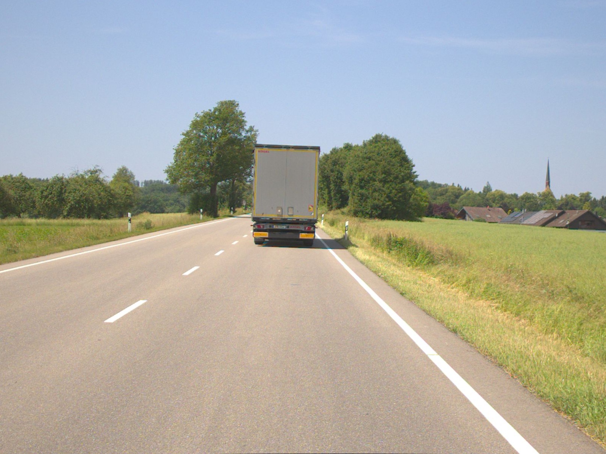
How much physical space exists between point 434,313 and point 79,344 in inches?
266

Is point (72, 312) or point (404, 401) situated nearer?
point (404, 401)

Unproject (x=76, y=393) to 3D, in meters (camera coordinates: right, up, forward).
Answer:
(-1.84, -1.34, 10.54)

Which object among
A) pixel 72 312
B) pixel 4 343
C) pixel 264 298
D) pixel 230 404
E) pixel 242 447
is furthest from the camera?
pixel 264 298

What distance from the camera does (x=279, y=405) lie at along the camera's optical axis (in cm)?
1016

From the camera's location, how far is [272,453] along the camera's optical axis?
802 cm

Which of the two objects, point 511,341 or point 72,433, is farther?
point 511,341

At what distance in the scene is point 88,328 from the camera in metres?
16.0

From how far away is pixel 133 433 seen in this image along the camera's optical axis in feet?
28.6

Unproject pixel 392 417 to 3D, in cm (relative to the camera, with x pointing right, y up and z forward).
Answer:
(65, -139, 951)

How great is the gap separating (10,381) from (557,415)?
183 inches

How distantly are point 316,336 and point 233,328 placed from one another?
1.26 metres

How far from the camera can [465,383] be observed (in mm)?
11443

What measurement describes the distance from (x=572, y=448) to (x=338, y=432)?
1565 millimetres

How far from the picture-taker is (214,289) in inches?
936

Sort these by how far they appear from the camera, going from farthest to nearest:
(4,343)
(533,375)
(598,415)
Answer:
(4,343) → (533,375) → (598,415)

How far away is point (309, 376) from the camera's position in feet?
38.9

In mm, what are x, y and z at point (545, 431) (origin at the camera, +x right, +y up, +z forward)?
(1669, -1405, 8930)

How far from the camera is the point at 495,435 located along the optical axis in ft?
29.2

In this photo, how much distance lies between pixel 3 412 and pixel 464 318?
30.8 ft

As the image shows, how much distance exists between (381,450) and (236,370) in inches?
160

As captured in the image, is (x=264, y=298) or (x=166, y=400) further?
(x=264, y=298)

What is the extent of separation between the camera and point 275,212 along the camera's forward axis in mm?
49557
